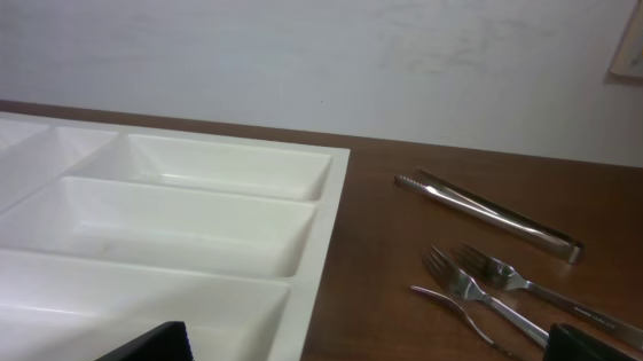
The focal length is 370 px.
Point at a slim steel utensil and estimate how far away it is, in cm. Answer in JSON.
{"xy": [554, 241], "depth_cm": 39.1}
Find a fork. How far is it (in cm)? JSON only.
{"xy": [493, 271], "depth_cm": 34.7}
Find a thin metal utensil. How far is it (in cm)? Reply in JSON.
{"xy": [439, 297], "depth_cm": 32.3}
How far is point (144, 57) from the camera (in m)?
0.564
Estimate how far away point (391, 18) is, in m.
0.521
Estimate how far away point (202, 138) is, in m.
0.435
